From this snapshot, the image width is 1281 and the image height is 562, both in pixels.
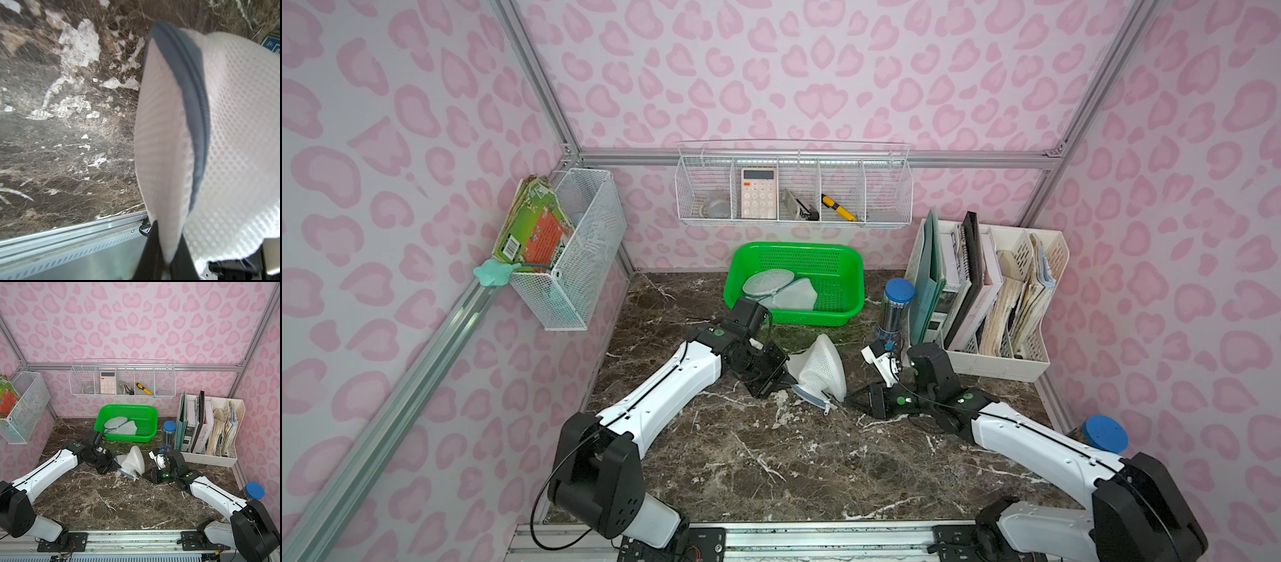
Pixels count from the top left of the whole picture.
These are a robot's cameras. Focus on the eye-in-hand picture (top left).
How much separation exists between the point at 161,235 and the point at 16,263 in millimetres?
348

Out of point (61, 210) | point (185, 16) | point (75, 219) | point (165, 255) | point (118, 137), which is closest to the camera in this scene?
point (165, 255)

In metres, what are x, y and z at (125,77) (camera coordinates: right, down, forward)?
(-0.016, -0.067, 0.187)

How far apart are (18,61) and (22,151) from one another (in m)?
0.09

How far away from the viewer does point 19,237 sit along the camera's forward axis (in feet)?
0.89

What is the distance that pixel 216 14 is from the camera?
0.18 meters

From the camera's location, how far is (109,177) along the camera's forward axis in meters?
0.28

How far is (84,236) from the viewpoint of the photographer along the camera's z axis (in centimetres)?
35.8

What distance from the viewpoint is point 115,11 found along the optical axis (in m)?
0.15

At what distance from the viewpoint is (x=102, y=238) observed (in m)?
0.40

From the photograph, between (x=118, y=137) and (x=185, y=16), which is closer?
(x=185, y=16)

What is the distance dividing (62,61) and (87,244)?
367mm

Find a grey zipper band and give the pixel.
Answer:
[193, 96]

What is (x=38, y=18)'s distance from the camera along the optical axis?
134mm

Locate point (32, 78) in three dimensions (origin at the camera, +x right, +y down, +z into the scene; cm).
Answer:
(-9.2, -5.0, 15.5)

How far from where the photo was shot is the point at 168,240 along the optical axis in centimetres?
6.9

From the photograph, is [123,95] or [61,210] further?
[61,210]

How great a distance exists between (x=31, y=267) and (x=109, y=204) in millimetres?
169
